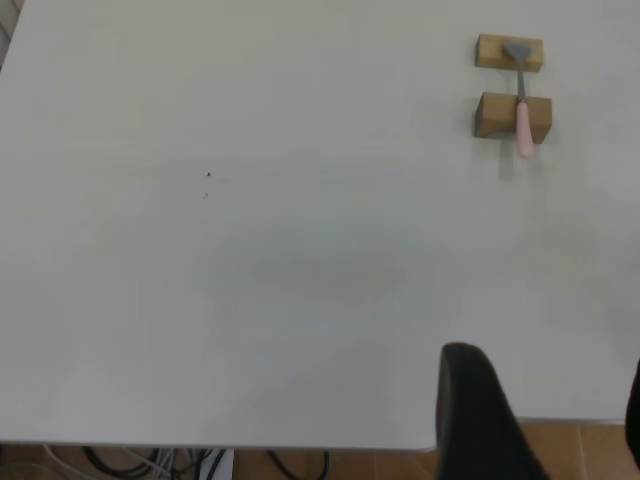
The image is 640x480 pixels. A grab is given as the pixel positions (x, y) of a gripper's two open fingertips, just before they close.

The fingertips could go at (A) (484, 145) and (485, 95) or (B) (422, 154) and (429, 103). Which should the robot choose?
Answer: A

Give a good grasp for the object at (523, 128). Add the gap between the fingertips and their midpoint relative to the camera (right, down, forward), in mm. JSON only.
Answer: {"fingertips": [[462, 121], [544, 152]], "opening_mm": 77, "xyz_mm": [161, -101, 561]}

